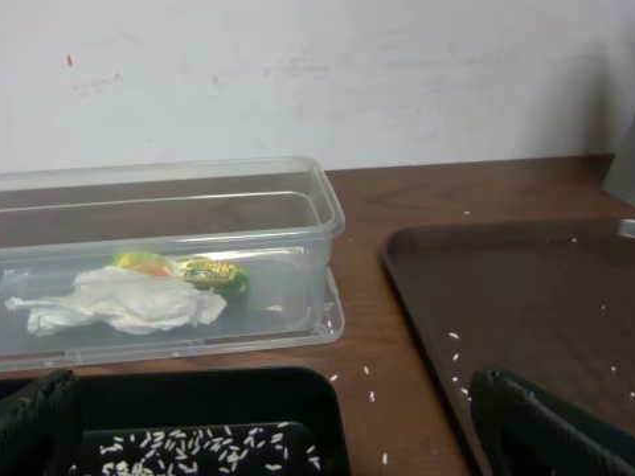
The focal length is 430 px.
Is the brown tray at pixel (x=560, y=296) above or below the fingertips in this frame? Above.
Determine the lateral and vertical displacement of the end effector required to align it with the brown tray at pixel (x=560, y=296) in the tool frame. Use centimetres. Right 24 cm and down 13 cm.
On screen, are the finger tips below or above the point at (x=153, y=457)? Above.
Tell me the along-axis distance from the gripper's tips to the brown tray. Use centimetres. 23 cm.
